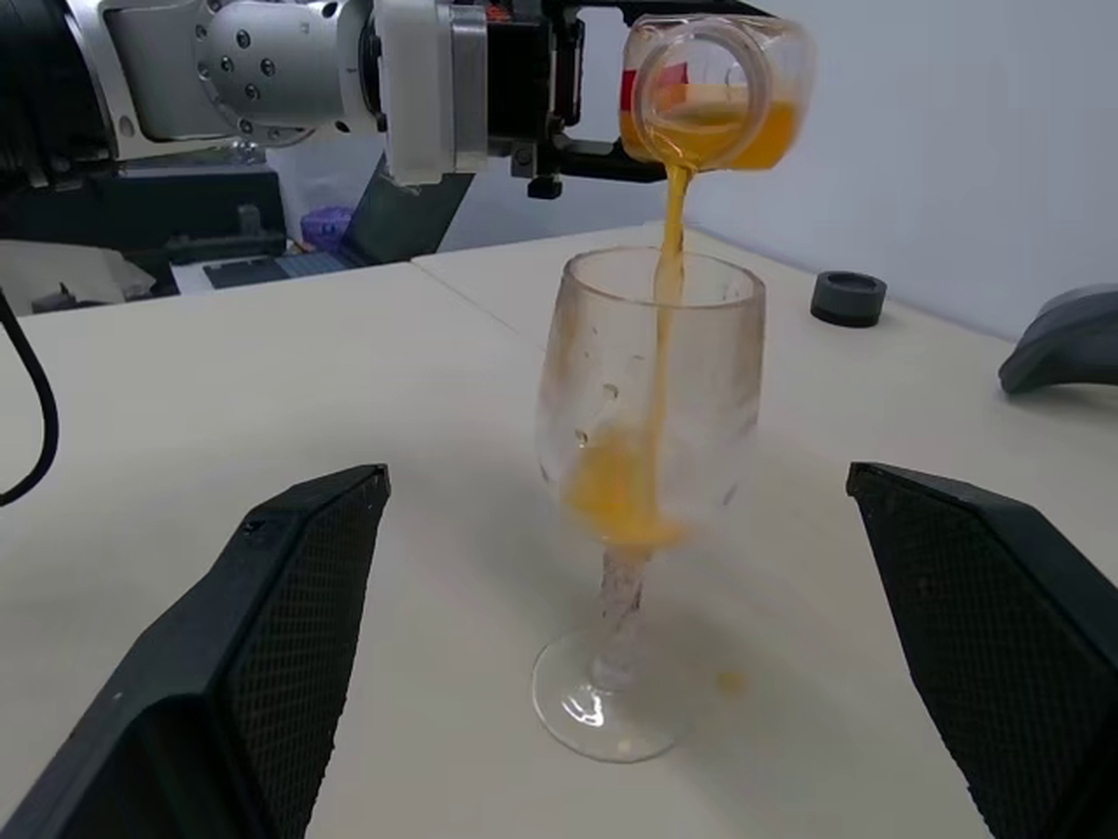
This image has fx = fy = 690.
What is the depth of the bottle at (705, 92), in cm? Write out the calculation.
Actual span ≈ 5.3 cm
Endpoints: (621, 92), (809, 92)
Span in the image = 809 - 621 = 188 px
Depth = focal length × actual span / span in the image = 690 × 5.3 / 188 = 19.5 cm
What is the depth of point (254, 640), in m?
0.06
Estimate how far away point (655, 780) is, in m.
0.24
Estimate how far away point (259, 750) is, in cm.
6.1
